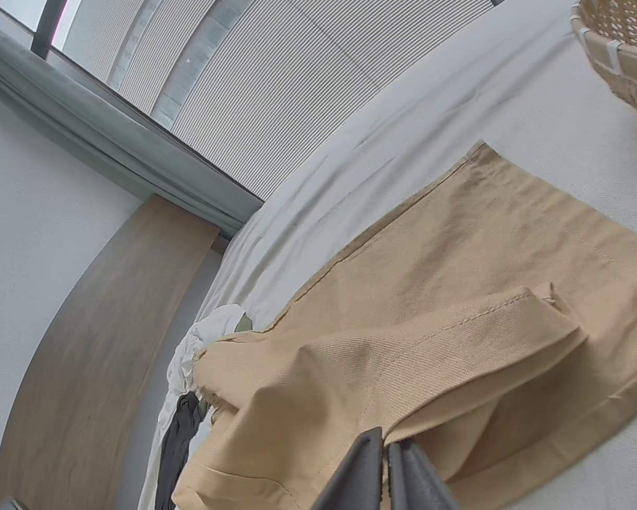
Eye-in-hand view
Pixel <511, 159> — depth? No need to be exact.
Pixel <511, 159> sits about 18 centimeters away.
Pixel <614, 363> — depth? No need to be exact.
Pixel <614, 363> sits about 6 centimeters away.
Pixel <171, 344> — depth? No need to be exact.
Pixel <171, 344> sits about 98 centimeters away.
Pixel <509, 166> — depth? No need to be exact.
Pixel <509, 166> sits about 18 centimeters away.
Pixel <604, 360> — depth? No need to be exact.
Pixel <604, 360> sits about 6 centimeters away.
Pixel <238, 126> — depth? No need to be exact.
Pixel <238, 126> sits about 108 centimeters away.
